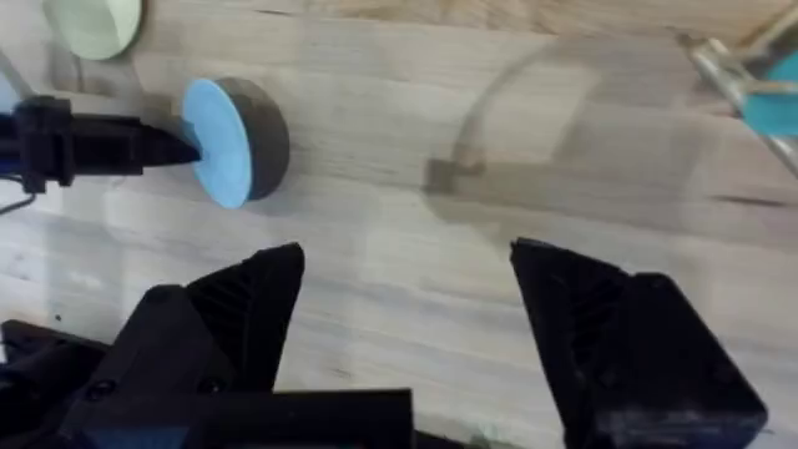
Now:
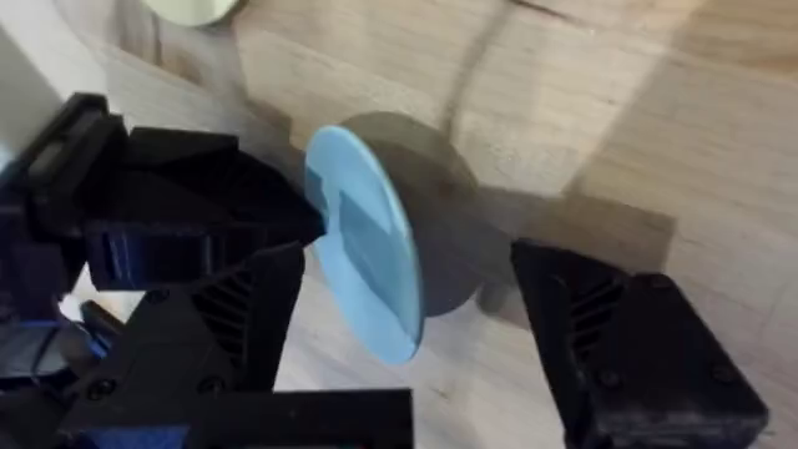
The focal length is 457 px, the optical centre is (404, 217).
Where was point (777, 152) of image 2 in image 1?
[374, 47]
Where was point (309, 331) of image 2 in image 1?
[202, 245]
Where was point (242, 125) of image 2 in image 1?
[141, 111]
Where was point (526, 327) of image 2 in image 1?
[317, 173]
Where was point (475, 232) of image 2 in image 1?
[279, 128]
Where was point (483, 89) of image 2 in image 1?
[263, 53]
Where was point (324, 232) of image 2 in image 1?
[200, 158]
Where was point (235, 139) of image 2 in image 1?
[137, 117]
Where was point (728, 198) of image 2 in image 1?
[367, 71]
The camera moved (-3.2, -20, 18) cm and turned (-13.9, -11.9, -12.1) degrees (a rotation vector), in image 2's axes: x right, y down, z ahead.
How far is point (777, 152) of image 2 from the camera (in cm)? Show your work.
In image 1: (374, 47)
Lens distortion: small
Without the rotation = (374, 47) rotated by (13.9, 11.9, 12.1) degrees = (527, -91)
Disparity in x = 527 - 777 = -250 px
Pixels from centre = 527 - 404 = 123 px
Depth = (focal length × move right - pixels from centre × move ahead) / disparity = (457 × (-3.2) - 123 × 18) / (-250) = (-1462.4 - 2214) / (-250) = -3676.4 / (-250) = 14.7 cm
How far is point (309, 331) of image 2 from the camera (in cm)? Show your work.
In image 1: (202, 245)
Lens distortion: small
Without the rotation = (202, 245) rotated by (13.9, 11.9, 12.1) degrees = (314, 104)
Disparity in y = 104 - 331 = -227 px
Pixels from centre = 104 - 217 = -113 px
Depth = (focal length × move down - pixels from centre × move ahead) / disparity = (457 × (-20) - (-113) × 18) / (-227) = (-9140 - (-2034)) / (-227) = -7106 / (-227) = 31.3 cm
